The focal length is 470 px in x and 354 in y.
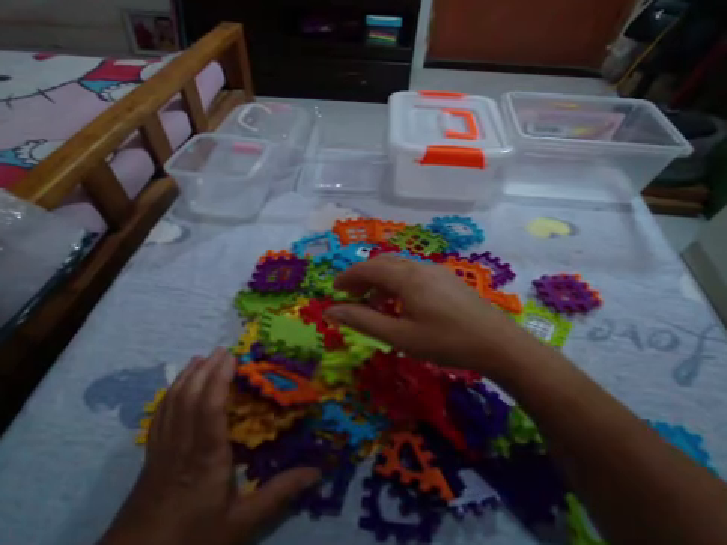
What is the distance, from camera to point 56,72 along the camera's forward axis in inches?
36.66

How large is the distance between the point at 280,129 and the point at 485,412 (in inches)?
18.87

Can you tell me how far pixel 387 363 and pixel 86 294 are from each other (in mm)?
413

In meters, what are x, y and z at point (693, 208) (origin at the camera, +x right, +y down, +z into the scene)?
(1.061, -0.278, 1.479)

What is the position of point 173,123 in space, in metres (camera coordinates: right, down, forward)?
(-0.324, -0.339, 0.750)

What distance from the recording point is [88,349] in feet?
1.436

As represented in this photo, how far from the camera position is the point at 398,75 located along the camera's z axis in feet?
5.601

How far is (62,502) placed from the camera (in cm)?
36.1

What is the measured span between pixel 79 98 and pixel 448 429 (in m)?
1.016

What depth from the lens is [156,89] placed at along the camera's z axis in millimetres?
638

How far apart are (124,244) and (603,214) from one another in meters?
0.646

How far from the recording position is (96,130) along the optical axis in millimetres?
542

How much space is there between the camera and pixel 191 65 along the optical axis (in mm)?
719

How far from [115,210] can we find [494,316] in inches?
22.59

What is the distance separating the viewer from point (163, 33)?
2122 millimetres

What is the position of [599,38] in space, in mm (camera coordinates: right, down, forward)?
(1095, -1434, 1935)

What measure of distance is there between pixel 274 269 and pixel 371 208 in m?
0.171

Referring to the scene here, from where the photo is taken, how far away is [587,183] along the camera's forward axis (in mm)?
620
